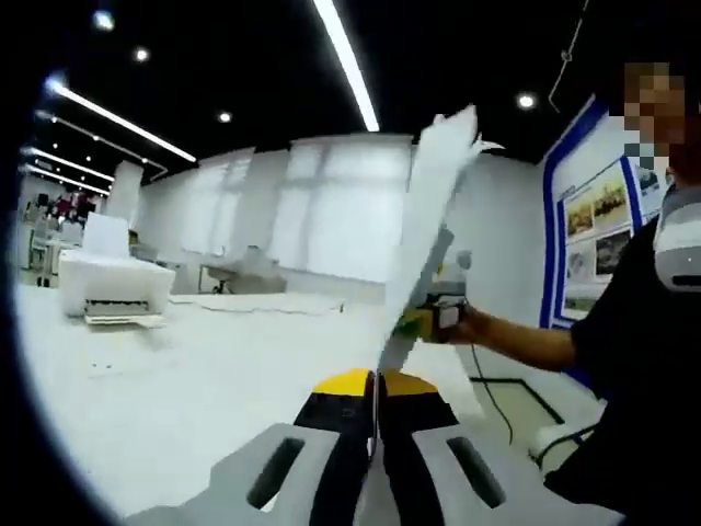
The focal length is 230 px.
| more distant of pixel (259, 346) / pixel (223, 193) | pixel (223, 193) |
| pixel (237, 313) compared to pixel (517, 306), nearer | pixel (237, 313) |
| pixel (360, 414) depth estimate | 2.7 in |
